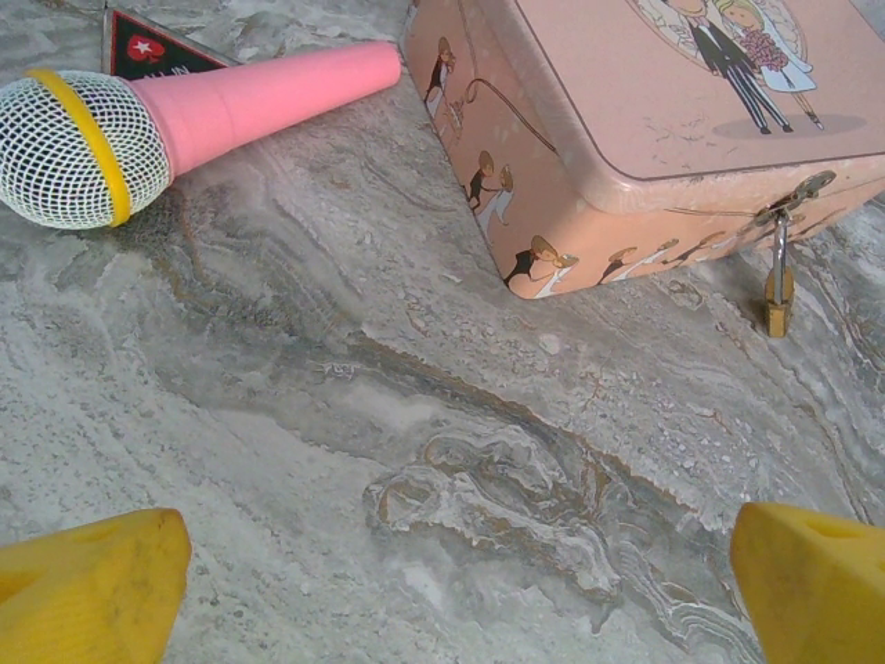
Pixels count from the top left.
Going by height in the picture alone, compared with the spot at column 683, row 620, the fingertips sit higher.
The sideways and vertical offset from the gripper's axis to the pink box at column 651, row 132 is 7.3 cm right and 5.1 cm up.
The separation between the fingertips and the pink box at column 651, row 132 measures 16.7 cm.
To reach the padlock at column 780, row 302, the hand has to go right.
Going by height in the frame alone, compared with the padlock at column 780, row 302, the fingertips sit lower.
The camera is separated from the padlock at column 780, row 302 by 27.6 cm.
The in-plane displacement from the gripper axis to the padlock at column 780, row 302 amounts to 17.0 cm right and 3.6 cm down.
